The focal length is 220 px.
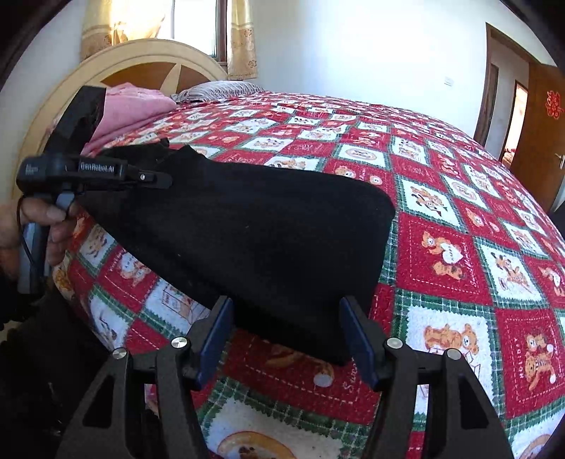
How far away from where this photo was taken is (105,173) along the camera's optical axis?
129mm

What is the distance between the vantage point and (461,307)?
11.8 centimetres

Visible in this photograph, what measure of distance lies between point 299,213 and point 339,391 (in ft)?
0.441

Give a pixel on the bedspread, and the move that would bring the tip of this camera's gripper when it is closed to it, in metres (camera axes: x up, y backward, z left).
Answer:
(459,247), offset (0.033, -0.034, -0.172)

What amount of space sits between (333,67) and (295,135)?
2.119 meters

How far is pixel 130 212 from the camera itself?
19.7 centimetres

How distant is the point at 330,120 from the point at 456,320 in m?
0.580

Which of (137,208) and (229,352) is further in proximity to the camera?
(137,208)

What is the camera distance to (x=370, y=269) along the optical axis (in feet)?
0.474

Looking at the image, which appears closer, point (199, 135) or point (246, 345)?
point (246, 345)

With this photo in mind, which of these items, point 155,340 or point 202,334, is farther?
point 155,340

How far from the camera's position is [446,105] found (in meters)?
1.415

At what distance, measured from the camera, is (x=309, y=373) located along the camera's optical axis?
0.358 feet

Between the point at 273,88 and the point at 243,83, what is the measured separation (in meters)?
1.074

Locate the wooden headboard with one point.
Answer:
(141, 60)

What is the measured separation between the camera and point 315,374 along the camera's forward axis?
108 mm

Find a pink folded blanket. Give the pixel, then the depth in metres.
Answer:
[131,109], 0.570 metres

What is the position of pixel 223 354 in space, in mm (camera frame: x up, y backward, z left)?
(-70, -120, 39)

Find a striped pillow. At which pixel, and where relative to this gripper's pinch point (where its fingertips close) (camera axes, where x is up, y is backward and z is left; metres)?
(219, 90), offset (1.006, -0.946, 0.416)

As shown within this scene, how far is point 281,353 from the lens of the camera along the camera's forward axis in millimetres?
119

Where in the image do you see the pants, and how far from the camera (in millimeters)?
[247,240], 161 millimeters

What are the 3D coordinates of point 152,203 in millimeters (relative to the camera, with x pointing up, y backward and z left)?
(44, -201, 144)
